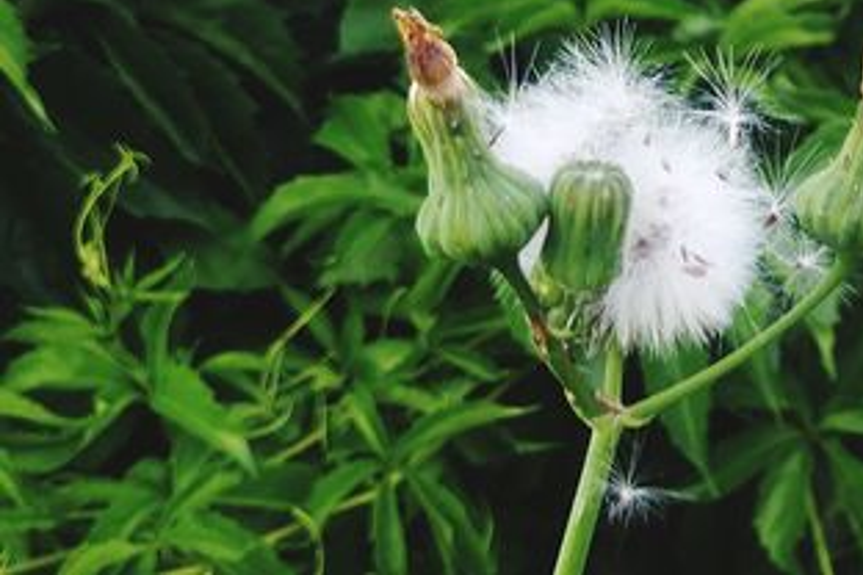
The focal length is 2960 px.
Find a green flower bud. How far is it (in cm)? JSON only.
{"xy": [463, 158], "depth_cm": 22.9}
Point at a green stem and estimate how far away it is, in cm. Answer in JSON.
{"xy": [739, 352], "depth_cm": 23.3}
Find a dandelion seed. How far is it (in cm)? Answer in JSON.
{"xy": [665, 181], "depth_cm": 25.0}
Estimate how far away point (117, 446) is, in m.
0.327
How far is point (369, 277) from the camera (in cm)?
33.4
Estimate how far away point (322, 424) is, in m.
0.327
